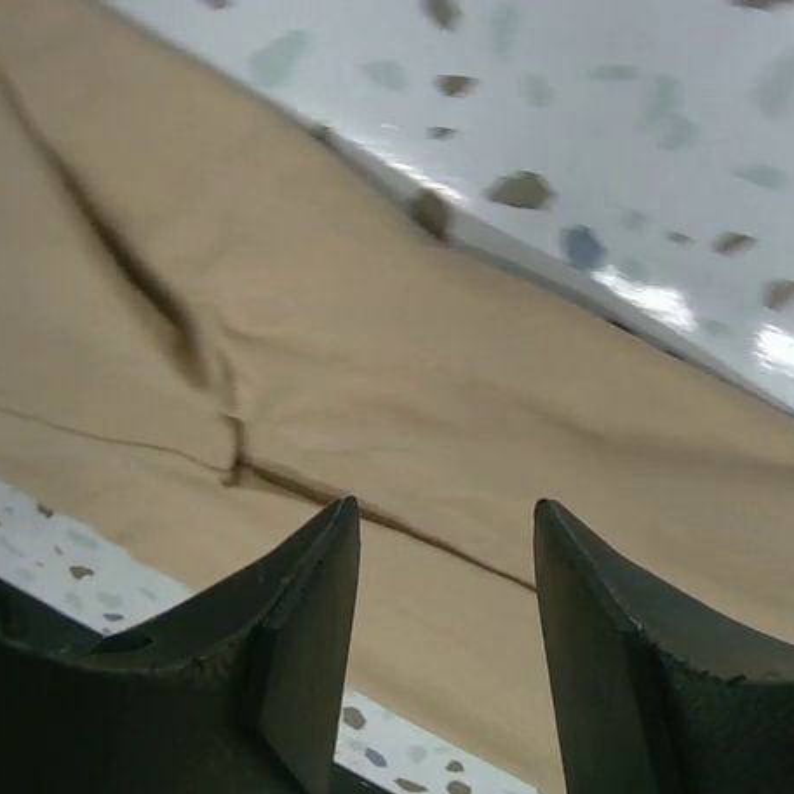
Along the approach vector, what's the offset from the TCP to the tan cloth seen at (389,370)?
=> 0.096 metres
Please say whether the tan cloth seen at (389,370) lies to the right of the robot's hand. (Y/N)
=> N
